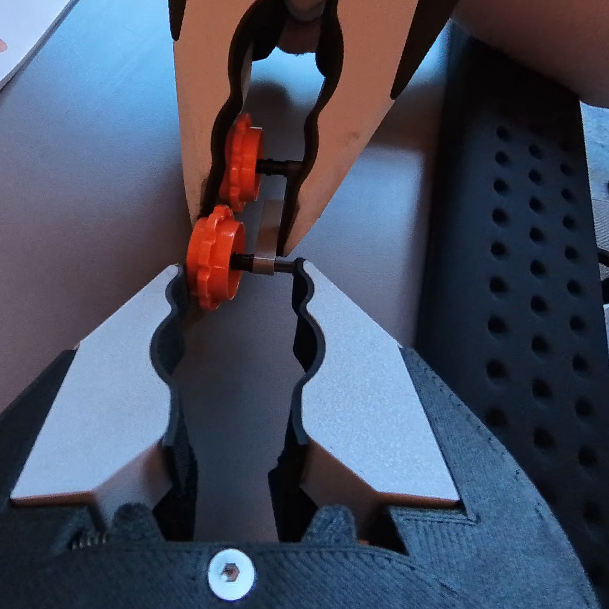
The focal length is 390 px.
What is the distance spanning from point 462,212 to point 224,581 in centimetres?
20.6

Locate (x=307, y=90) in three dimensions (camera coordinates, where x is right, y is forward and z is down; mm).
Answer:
(-1, 228, -124)

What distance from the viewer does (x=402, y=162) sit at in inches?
9.43

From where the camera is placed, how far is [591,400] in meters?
0.20

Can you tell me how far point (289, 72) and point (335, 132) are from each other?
0.12 meters

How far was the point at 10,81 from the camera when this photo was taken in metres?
0.15

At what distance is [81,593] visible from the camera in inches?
1.76

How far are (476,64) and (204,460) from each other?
0.29 m

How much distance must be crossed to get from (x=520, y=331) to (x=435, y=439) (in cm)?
14.1

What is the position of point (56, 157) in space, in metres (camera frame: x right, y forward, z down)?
(-0.106, 0.150, -0.062)

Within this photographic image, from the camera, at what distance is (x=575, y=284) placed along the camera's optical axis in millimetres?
229

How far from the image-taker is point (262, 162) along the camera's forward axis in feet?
0.53

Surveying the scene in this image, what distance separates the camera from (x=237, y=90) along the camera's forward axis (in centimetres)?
13.1

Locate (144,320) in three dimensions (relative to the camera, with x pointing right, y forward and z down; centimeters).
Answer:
(-4.3, 9.7, 0.4)

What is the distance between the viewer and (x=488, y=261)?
0.21 meters

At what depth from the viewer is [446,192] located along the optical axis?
22.9cm

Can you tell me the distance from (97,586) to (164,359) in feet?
0.18
